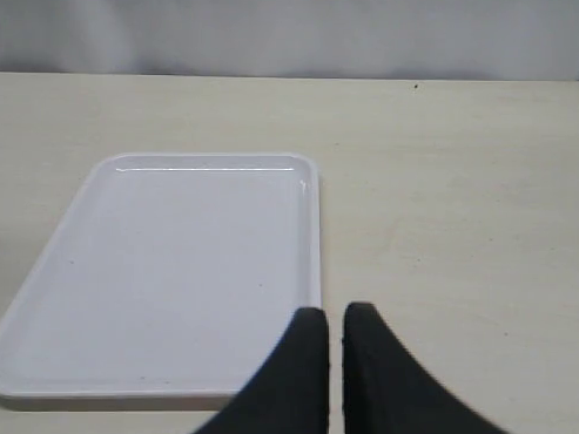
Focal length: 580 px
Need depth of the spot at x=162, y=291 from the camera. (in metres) 0.412m
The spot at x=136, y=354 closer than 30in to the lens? yes
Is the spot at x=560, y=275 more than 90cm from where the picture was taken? no
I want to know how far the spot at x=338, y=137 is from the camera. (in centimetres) 61.0cm
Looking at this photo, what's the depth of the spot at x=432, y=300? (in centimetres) 40.4cm
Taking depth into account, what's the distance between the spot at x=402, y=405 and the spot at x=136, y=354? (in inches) 12.4in
